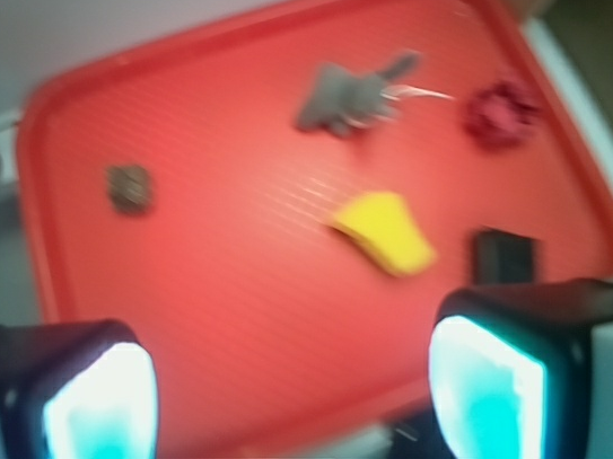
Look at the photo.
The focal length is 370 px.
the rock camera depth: 0.268 m.
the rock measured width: 0.032 m.
